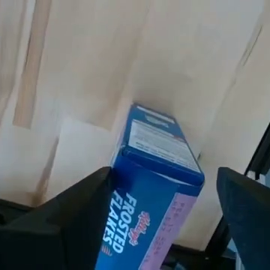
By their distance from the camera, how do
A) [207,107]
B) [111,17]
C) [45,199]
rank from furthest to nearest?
[45,199] > [207,107] > [111,17]

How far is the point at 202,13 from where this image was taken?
19.2 cm

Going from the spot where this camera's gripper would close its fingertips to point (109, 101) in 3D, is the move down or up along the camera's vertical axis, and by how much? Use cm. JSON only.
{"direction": "up", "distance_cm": 4.9}

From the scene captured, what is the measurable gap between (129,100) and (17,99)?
0.317 ft

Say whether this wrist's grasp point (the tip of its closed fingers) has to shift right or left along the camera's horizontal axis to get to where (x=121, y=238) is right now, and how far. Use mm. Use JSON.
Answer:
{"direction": "left", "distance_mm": 21}

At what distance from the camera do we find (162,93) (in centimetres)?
21.1

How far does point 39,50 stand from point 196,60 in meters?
0.130

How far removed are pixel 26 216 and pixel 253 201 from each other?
0.067 m

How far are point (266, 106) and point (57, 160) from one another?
0.653 ft

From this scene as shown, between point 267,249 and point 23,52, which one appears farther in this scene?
point 23,52

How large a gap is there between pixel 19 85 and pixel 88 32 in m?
0.074

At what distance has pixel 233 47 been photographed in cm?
19.9

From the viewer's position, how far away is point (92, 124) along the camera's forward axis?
22.1 centimetres

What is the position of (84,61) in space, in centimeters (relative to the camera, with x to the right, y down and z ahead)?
(-4.1, -6.1, 20.4)

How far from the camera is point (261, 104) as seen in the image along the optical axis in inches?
8.41

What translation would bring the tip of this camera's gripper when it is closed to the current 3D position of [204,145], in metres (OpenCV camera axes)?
(0.050, -0.011, 0.117)

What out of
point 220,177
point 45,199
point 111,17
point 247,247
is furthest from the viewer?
point 45,199

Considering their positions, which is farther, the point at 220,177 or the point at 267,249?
the point at 220,177

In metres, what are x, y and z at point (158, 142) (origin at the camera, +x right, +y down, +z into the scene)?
(0.012, 0.004, 0.126)

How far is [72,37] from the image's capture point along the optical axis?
19.9cm

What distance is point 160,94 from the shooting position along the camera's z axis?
0.694 ft

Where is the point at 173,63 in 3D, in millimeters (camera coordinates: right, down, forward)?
(33, -60, 204)

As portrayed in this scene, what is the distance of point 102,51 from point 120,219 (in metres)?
0.143

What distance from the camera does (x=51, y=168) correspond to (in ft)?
0.768

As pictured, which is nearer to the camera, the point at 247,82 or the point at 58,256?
the point at 58,256

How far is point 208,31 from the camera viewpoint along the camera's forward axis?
0.196 m

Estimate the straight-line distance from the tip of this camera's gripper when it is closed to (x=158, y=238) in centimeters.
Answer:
2.7
